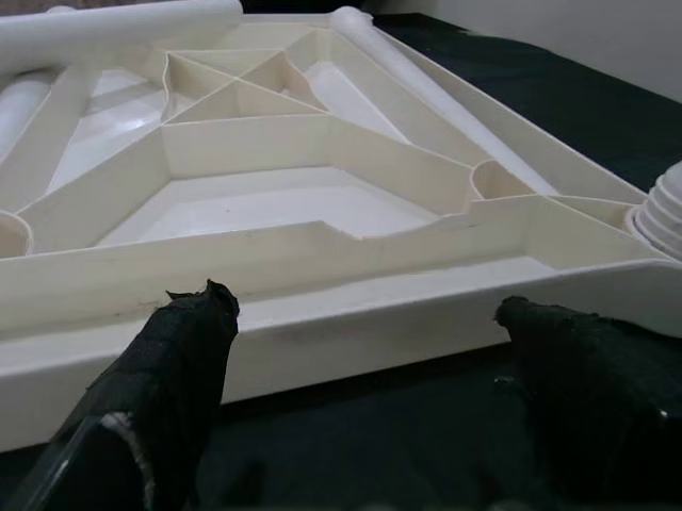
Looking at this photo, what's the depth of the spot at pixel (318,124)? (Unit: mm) ~263 mm
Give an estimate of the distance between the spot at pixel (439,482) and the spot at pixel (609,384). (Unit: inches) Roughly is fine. ~4 in
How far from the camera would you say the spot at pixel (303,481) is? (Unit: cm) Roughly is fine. ~14 cm
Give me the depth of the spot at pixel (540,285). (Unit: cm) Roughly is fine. ~15 cm
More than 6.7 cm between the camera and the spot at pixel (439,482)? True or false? True
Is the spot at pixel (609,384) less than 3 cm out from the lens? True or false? False
